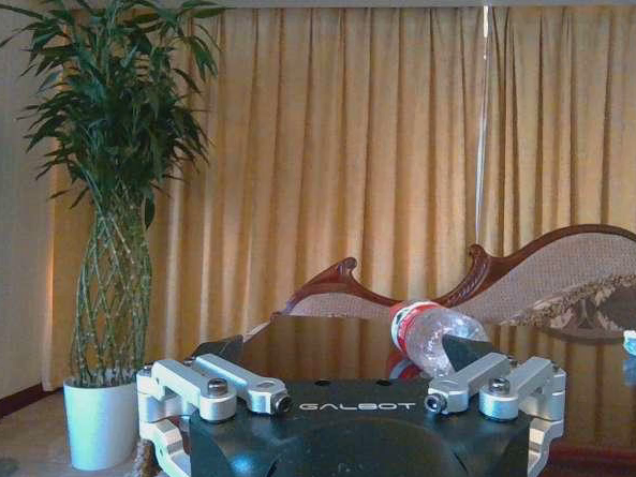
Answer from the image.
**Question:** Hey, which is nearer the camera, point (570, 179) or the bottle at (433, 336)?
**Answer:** The bottle at (433, 336).

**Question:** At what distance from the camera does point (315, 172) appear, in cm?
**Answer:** 243.1cm.

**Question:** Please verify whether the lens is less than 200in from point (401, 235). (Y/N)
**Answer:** Y.

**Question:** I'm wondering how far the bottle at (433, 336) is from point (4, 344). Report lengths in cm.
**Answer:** 258.8cm.

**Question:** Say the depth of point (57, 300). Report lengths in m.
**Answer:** 2.518m.

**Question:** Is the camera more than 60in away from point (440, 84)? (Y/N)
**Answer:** Y.

